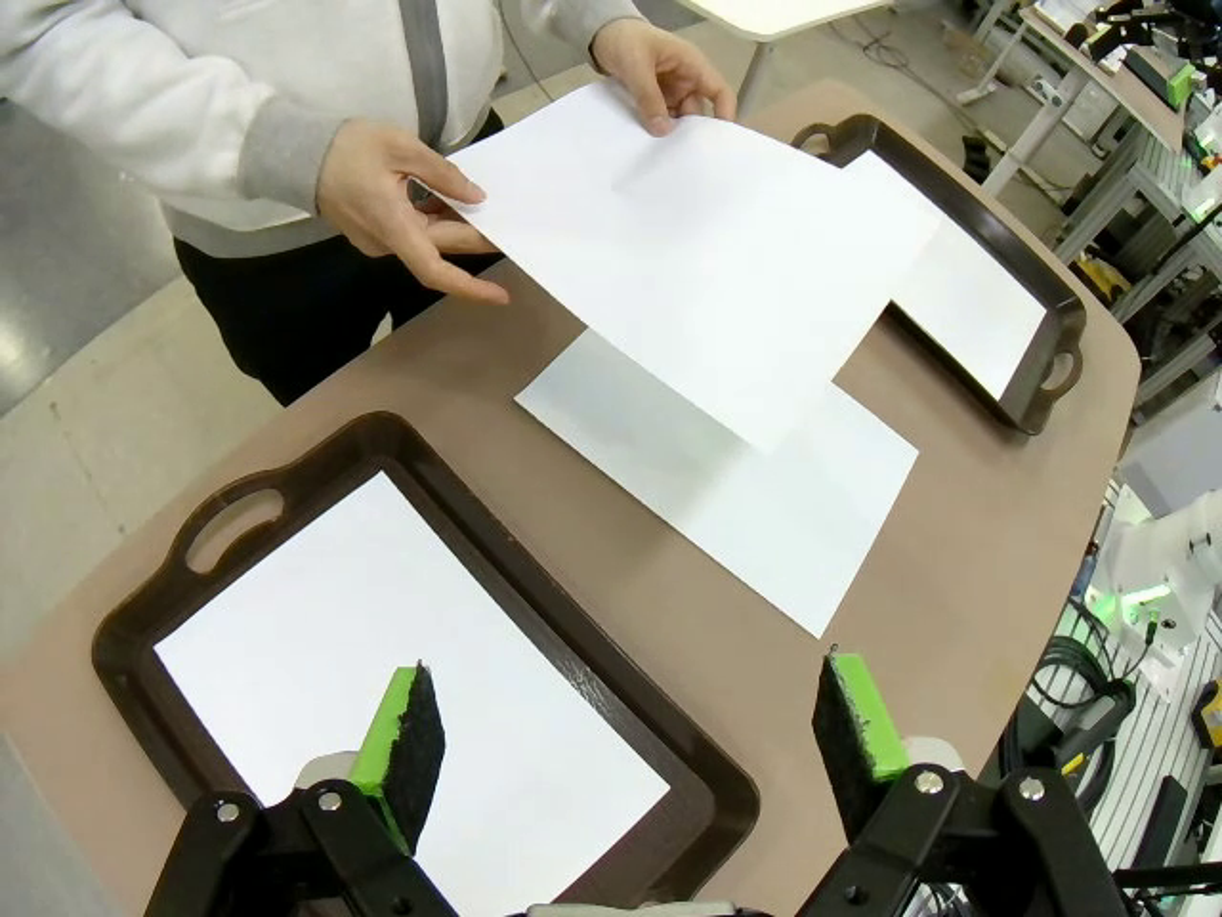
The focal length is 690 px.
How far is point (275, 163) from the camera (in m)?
0.367
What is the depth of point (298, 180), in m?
0.369
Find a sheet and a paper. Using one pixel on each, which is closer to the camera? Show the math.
Sheet: pixel (715, 249), depth ≈ 40.4 cm
Paper: pixel (791, 516), depth ≈ 53.5 cm
Depths: 40.4 < 53.5
Closer: sheet
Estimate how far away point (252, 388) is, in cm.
144.6
